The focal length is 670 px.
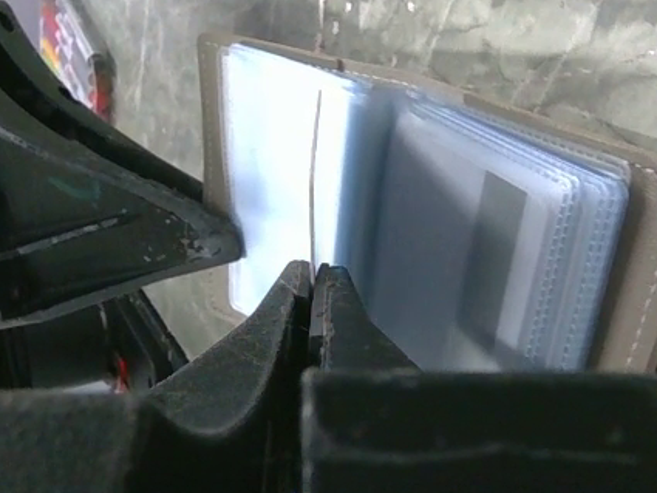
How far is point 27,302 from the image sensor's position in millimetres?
225

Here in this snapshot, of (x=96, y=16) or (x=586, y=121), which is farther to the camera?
(x=96, y=16)

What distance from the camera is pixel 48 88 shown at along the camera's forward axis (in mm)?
231

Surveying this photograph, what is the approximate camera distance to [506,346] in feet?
0.448

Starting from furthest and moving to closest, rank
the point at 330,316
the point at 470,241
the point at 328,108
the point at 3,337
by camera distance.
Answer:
the point at 3,337 → the point at 328,108 → the point at 470,241 → the point at 330,316

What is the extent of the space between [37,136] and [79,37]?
260 millimetres

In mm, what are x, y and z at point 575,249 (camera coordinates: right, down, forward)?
(44, 0, 120)

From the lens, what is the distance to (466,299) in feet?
0.476

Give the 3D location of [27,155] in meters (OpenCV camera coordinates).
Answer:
(-0.092, -0.028, 0.206)

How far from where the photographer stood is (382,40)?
0.178 m

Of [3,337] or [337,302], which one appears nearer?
[337,302]

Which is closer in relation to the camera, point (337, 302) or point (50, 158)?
point (337, 302)

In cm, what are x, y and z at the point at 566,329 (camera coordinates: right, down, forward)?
(4.5, 1.6, 12.6)

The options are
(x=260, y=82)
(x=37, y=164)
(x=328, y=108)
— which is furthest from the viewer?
(x=37, y=164)

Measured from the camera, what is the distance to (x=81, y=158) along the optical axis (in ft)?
0.677

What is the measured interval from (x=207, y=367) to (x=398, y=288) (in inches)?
3.23

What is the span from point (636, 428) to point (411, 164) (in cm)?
12.2

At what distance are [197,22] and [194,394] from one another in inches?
9.58

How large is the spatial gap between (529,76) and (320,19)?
0.086 meters

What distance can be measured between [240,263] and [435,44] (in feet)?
0.329

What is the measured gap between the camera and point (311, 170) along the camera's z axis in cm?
17.6

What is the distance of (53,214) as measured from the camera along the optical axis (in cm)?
21.4

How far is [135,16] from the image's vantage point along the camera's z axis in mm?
362
